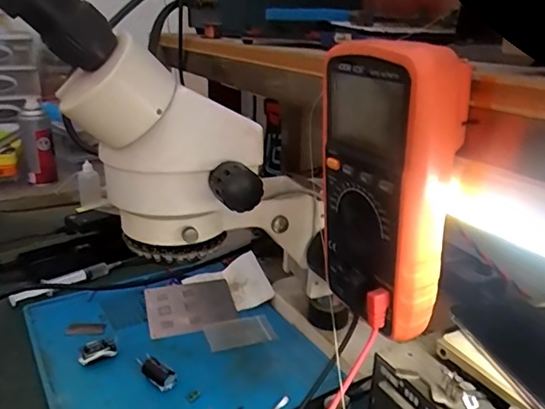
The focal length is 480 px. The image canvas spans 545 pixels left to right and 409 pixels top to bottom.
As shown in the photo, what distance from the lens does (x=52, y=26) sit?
0.302 meters

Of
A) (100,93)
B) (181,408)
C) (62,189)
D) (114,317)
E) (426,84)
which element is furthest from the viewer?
(62,189)

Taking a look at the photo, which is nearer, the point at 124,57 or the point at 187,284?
the point at 124,57

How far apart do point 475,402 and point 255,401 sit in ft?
0.633

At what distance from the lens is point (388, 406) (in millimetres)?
364

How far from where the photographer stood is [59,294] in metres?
0.584

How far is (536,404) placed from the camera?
0.290m

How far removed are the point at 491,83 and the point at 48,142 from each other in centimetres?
79.0

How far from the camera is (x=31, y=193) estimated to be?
0.851m

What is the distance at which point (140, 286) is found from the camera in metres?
0.605

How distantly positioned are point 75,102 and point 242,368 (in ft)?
0.974

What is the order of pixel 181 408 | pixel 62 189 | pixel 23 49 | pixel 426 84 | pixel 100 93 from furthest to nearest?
pixel 23 49, pixel 62 189, pixel 181 408, pixel 100 93, pixel 426 84

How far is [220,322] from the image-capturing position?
54.0cm

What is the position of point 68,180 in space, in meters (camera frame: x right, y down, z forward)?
(-0.355, -0.042, 0.835)

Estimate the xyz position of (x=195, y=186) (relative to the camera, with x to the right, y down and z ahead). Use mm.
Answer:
(-57, -13, 355)

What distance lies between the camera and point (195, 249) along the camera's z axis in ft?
1.273

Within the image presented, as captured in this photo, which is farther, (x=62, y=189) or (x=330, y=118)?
(x=62, y=189)

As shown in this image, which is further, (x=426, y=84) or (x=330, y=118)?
(x=330, y=118)

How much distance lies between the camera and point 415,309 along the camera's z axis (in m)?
0.293

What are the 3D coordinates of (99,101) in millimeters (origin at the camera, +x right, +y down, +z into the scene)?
(-112, -67, 310)

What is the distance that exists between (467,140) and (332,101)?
8.6cm

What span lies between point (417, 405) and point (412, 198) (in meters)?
0.162

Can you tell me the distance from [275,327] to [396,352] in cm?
18.9
